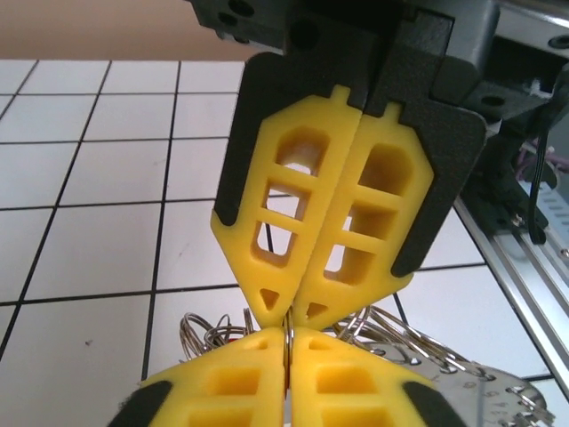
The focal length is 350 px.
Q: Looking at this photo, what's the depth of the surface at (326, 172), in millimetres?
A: The surface at (326, 172) sits about 78mm away.
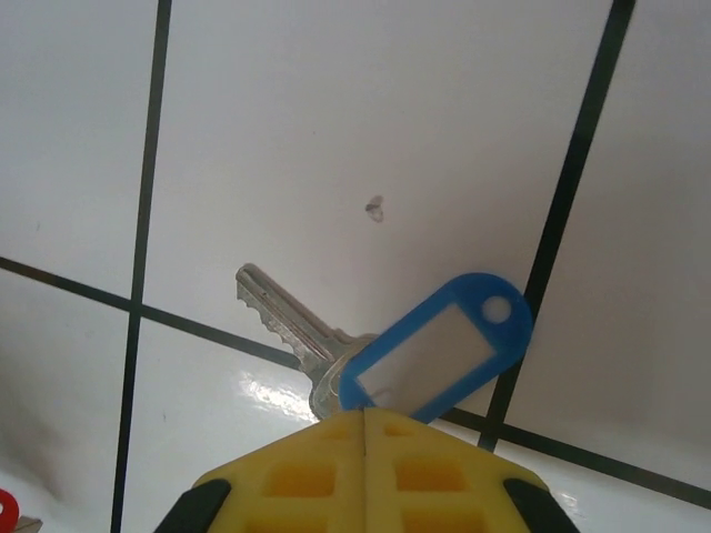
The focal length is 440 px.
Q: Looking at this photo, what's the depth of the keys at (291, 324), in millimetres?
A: The keys at (291, 324) sits about 110mm away.
